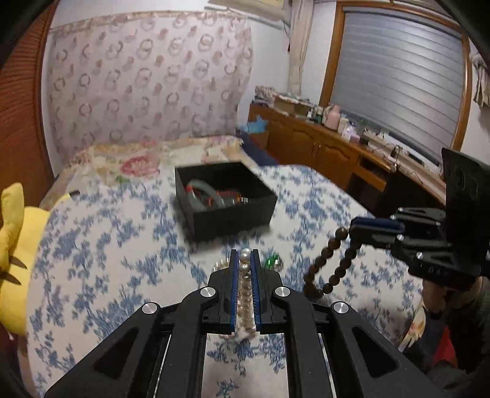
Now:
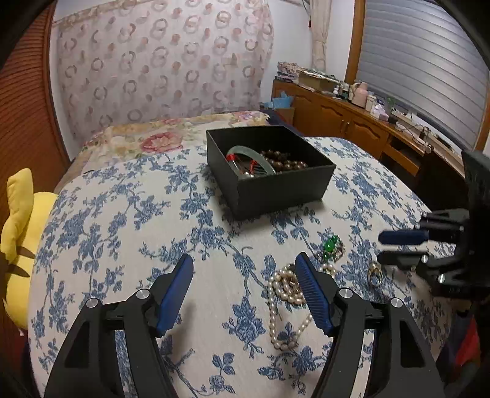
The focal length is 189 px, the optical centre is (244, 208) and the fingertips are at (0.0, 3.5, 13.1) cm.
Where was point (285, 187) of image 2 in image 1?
[234, 216]
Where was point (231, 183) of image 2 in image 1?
[190, 214]
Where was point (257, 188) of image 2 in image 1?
[209, 218]
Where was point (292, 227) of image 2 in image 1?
[239, 247]
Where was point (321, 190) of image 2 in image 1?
[267, 217]
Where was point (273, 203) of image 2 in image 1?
[225, 228]
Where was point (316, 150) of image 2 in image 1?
[263, 184]
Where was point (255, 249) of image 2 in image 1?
[208, 264]
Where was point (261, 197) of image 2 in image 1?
[213, 225]
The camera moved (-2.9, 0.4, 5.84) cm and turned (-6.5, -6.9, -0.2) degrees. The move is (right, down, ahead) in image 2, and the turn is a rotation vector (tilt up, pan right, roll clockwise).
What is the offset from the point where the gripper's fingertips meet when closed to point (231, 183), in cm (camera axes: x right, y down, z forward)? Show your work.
Match in image 1: (190, 214)
Lens distortion: too large to triangulate
Estimated depth ~ 18.7 cm
Right of the camera = (x - centre x) * depth / focal length = (231 - 244) * 18.7 / 189 = -1.3 cm
Down from the camera = (y - centre y) * depth / focal length = (183 - 208) * 18.7 / 189 = -2.5 cm
From the fingertips = (right, down, depth) - fingertips = (-1.3, -2.5, 18.7) - (0.0, 3.5, 13.1) = (-1.3, -6.0, 5.6) cm
Between the fingers? no
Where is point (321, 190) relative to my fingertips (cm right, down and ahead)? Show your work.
Match in image 1: (267, 217)
Lens distortion: too large to triangulate
Estimated depth ~ 23.0 cm
Right of the camera ~ 9.9 cm
Down from the camera ~ -2.3 cm
From the fingertips = (right, down, depth) - fingertips = (9.9, -2.3, 23.0) - (0.0, 3.5, 13.1) = (9.9, -5.8, 9.9) cm
Between the fingers? no
